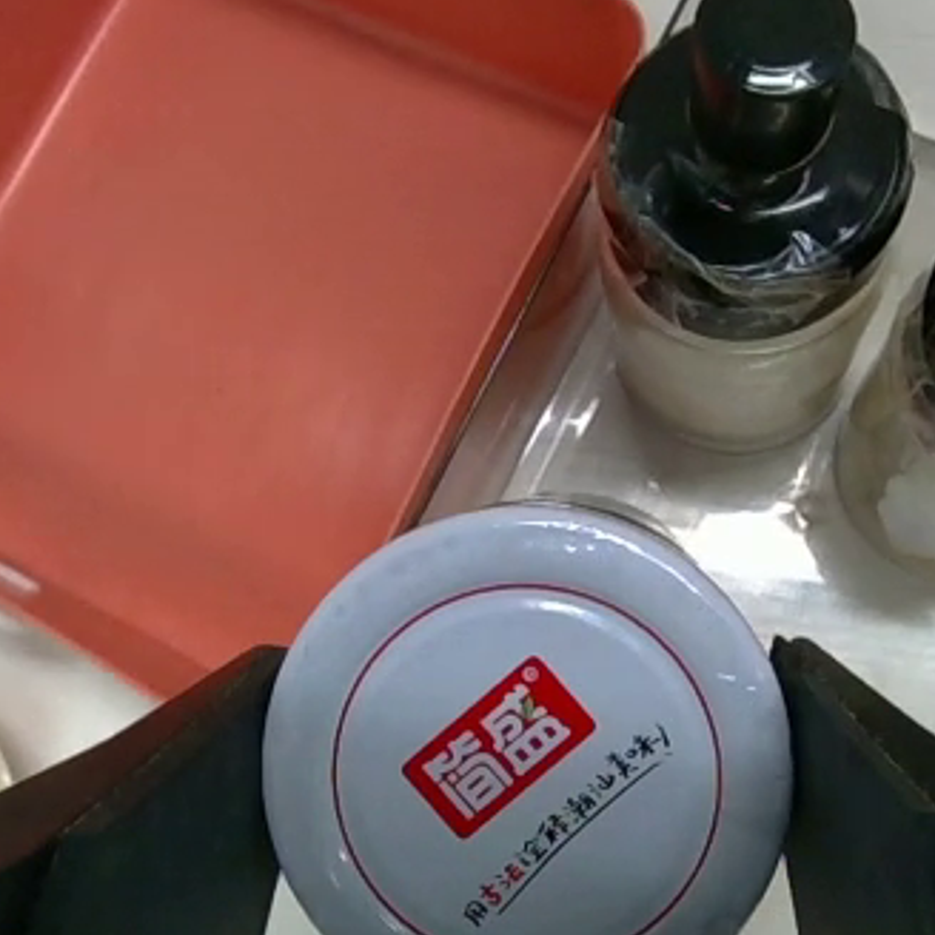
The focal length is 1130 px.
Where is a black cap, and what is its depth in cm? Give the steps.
Pixel: (776, 27)
Opposite edges: (692, 63), (849, 68)
Span in pixels = sqrt((849 - 692)**2 + (68 - 63)**2) = 157 px
Actual span ~ 2.4 cm
Distance from the camera = focal length * actual span / span in pixels = 1130 * 2.4 / 157 = 17.3 cm
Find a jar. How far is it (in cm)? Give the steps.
Pixel: (756, 158)
Opposite edges: (605, 156), (884, 247)
Span in pixels = sqrt((884 - 605)**2 + (247 - 156)**2) = 293 px
Actual span ~ 5.3 cm
Distance from the camera = focal length * actual span / span in pixels = 1130 * 5.3 / 293 = 20.4 cm
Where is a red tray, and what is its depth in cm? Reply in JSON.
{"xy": [129, 306], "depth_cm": 32.8}
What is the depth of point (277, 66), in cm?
33.7
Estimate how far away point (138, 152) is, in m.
0.336
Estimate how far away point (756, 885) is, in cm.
12.6
